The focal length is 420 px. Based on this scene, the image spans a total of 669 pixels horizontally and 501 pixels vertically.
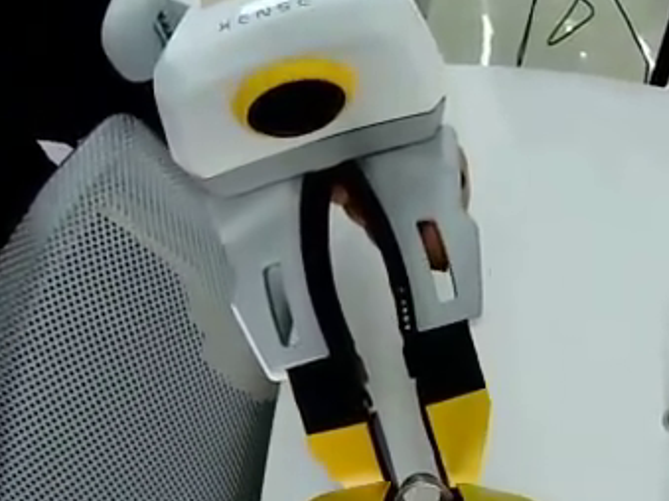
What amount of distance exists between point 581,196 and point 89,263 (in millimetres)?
348

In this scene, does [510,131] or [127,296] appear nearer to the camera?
[127,296]

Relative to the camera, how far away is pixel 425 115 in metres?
0.11

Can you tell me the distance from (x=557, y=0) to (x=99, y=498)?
1209mm

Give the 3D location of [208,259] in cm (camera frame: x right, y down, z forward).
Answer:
(-8.0, 0.3, 25.7)

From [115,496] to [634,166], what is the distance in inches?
18.38

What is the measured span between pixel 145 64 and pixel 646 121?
0.46 metres

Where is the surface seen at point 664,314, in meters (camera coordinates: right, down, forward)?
(0.228, 0.036, 0.225)

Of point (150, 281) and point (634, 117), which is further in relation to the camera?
point (634, 117)

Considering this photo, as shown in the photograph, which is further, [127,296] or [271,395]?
[271,395]

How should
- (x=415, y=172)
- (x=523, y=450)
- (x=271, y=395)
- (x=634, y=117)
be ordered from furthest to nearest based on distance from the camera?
(x=634, y=117)
(x=271, y=395)
(x=523, y=450)
(x=415, y=172)

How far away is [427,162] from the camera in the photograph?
0.12m

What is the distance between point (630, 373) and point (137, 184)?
1.037 ft

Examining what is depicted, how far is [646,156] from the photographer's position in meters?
0.31

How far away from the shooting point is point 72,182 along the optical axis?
0.592ft

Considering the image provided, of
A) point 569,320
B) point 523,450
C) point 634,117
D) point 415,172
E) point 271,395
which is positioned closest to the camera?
point 415,172

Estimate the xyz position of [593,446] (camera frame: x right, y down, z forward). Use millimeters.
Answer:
(147, 110, 188)

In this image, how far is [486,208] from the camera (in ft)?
1.02

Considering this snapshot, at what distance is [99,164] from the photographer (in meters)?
0.19

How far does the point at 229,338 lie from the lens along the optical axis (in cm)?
26.4

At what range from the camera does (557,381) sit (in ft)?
0.71

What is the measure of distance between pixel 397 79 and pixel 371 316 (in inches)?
8.01

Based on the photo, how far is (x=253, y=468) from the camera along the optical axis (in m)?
0.25
